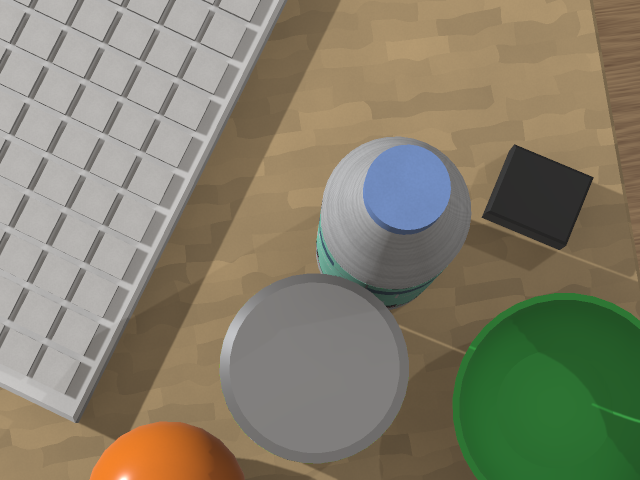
How far off is the block at (537,197) from whoever took this picture? Reply in plain English. Roughly 0.685 m.
Camera distance of the bottle at (392,218)? Reply in plain English. Looks like 0.521 m.
The can at (314,368) is how far from the bottle at (392,218)? Reply in plain English. It comes to 0.089 m.
Given 0.4 m, is the bowl at (552,392) nearer the camera than that? no
Which one is closer to the lens, the can at (314,368) or point (208,37), in this image? Reply in plain English. The nearer one is the can at (314,368).
What's the distance from my viewpoint to point (610,305)? Reply in plain English. 0.663 m, roughly.
What's the z-distance of point (266,213) from the camera? Reply in plain English. Estimated at 0.702 m.
Can you tell how far point (74,355) is from the camera? Reply in plain English. 0.677 m from the camera.
